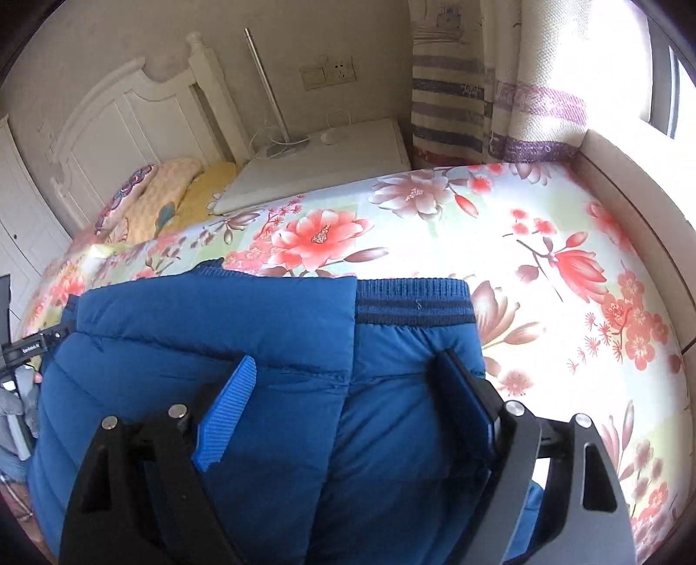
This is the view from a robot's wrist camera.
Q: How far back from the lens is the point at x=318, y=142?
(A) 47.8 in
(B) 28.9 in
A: B
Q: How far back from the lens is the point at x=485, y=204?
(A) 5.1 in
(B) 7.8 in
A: B
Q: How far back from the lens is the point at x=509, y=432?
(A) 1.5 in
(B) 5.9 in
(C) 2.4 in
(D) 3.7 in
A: C
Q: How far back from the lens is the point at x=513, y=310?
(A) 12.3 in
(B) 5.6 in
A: B
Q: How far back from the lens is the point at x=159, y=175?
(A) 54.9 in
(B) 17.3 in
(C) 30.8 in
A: C
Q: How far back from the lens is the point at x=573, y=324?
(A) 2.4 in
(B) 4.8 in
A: B
